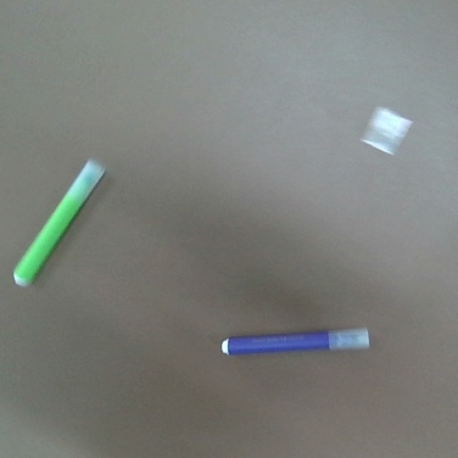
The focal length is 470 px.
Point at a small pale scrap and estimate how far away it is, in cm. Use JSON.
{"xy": [386, 130], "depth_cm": 37.6}
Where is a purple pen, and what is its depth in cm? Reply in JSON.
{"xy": [356, 338], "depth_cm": 42.6}
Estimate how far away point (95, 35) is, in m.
0.375
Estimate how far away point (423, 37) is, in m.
0.355
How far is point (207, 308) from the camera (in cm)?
43.1
